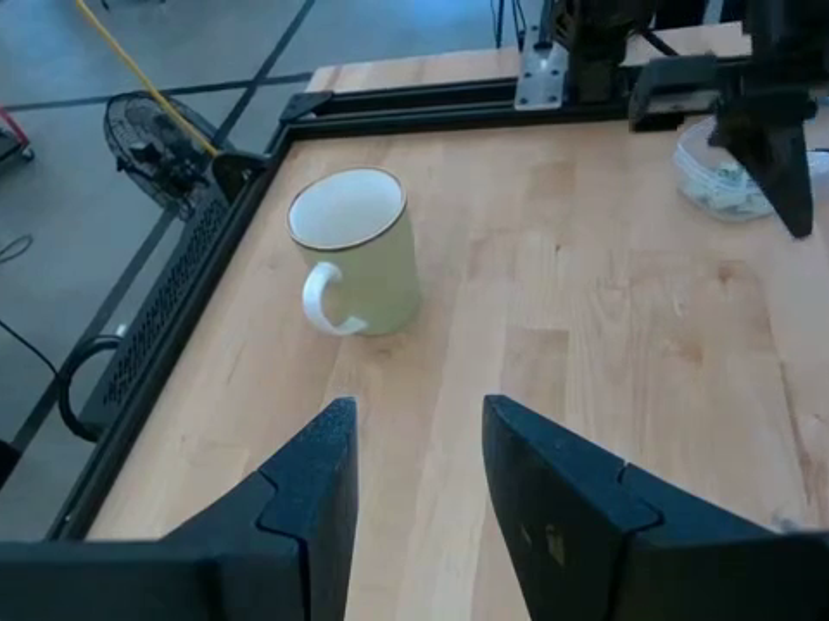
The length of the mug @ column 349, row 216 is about 5.4 in.
